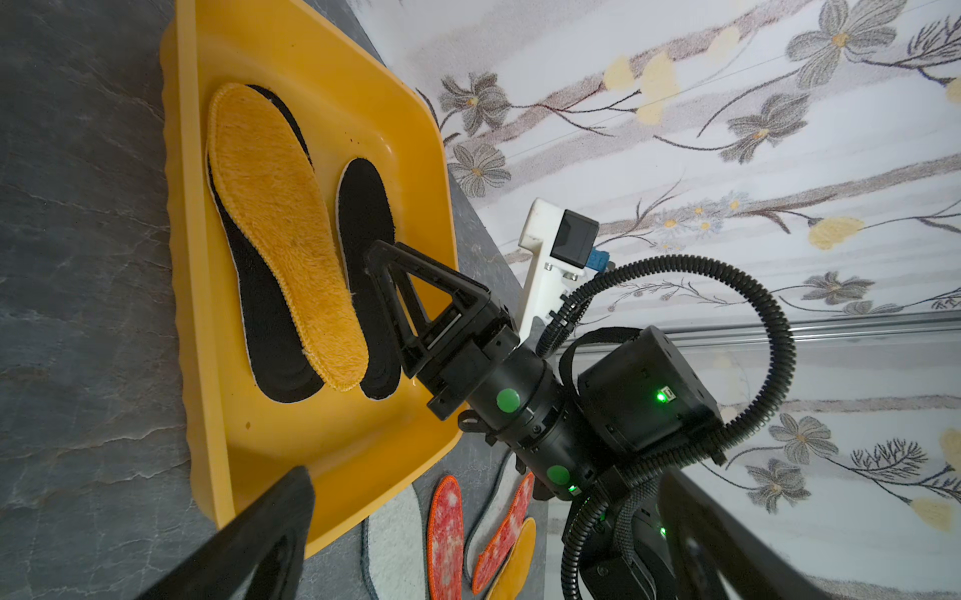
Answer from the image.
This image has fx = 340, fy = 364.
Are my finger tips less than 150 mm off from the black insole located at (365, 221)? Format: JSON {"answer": false}
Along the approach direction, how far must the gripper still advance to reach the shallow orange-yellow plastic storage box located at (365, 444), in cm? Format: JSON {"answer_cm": 17}
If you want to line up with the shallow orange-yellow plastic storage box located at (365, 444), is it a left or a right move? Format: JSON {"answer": "left"}
